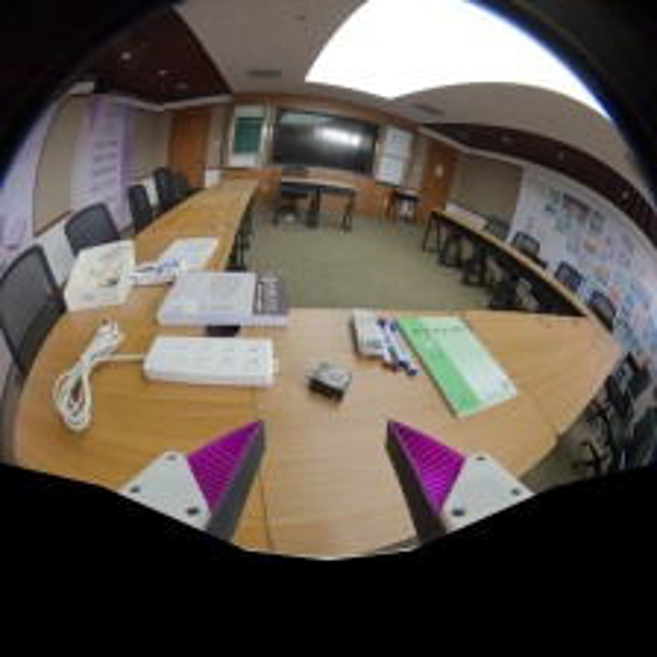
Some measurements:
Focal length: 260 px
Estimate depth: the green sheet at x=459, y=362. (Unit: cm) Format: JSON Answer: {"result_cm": 49.7}
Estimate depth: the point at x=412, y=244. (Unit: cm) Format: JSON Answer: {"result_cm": 411.8}
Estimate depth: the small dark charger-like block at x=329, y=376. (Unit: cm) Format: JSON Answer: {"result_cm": 38.9}
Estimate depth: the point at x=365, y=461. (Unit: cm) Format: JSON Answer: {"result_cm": 31.0}
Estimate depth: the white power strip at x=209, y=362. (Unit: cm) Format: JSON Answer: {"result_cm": 37.0}
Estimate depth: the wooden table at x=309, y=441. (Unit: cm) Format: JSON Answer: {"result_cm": 32.6}
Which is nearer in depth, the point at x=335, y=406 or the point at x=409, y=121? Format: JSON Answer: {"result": "point at x=335, y=406"}
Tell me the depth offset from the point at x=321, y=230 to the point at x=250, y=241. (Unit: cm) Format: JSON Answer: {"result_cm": -81.7}
